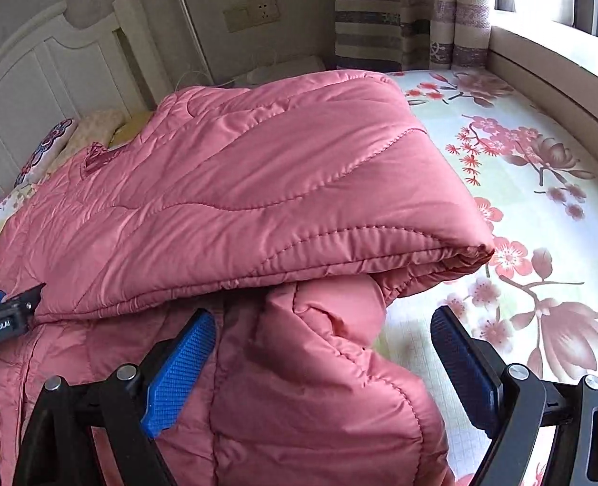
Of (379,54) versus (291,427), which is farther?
(379,54)

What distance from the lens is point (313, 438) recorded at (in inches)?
2.90

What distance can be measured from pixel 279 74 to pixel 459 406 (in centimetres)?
90.2

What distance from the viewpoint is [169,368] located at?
0.255ft

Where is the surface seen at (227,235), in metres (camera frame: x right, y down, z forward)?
(-0.025, -0.003, 0.101)

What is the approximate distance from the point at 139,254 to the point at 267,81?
31.58 inches

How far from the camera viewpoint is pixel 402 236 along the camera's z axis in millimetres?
83

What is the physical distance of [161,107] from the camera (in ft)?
0.91

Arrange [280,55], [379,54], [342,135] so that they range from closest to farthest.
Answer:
[342,135], [379,54], [280,55]

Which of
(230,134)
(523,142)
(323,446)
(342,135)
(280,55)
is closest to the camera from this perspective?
(323,446)

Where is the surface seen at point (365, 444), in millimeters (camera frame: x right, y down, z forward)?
(18, 60, 70)

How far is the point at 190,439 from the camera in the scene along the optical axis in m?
0.09

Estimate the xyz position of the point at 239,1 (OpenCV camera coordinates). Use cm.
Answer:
(-21.4, -77.3, 69.8)

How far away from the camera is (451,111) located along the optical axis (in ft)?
0.74

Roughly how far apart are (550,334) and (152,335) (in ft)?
0.62

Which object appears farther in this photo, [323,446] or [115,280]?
[115,280]

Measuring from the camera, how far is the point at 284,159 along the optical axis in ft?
0.37

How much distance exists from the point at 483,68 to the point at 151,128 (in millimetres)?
404

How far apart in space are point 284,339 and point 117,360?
0.310 feet

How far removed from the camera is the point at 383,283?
0.10 m

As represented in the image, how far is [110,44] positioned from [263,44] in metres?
0.57

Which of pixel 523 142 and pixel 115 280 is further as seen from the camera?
pixel 523 142

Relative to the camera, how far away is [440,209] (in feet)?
0.28
